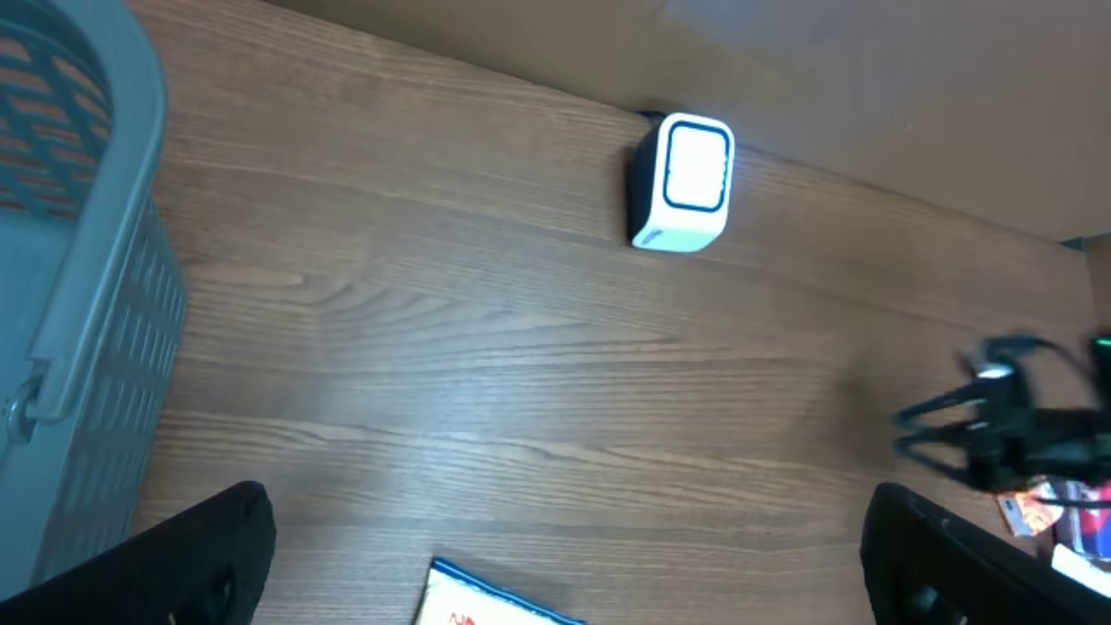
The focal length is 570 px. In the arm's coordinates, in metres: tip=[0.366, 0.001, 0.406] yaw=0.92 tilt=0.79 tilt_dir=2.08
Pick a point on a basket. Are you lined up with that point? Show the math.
Basket: at (70, 296)
Spot straight below the gripper: (369, 467)
Error right in the picture: about -0.126 m
Error up in the picture: about 0.062 m
Picture right, in the arm's axes = (cos(yaw), sin(yaw)) = (cos(0.92), sin(0.92)) = (0.606, 0.796)
Picture up, in the arm's axes = (-sin(yaw), cos(yaw)) = (-0.796, 0.606)
Move = error right * picture right + error up * picture up = -0.126 * (0.606, 0.796) + 0.062 * (-0.796, 0.606) = (-0.126, -0.063) m
Target = tip + move = (0.366, 0.001) + (-0.126, -0.063) = (0.240, -0.062) m
Length of the move = sqrt((-0.126)^2 + (-0.063)^2) = 0.141 m
Lined up (within 0.02 m)? 0.141 >= 0.02, so no
